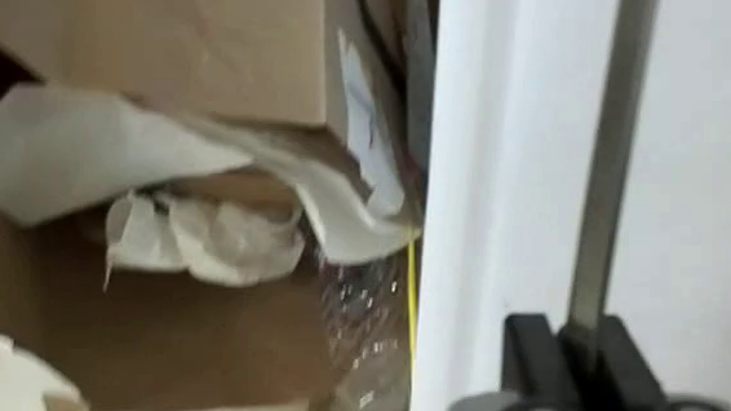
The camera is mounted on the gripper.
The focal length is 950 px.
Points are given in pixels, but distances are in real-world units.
> How much is the distance from the point at 277,309 to the point at 393,101?
About 16.2 centimetres
> is the point at 277,309 nearer to camera compared to the point at 113,91
(Y/N)
N
> I need to know: is the point at 14,290 nearer the camera than the point at 499,270 is? (Y/N)
N
> Estimate the distance from the camera to the point at 186,208.
About 58.6 centimetres
> Depth difference? the point at 393,101 vs. the point at 326,102.
About 12.5 centimetres
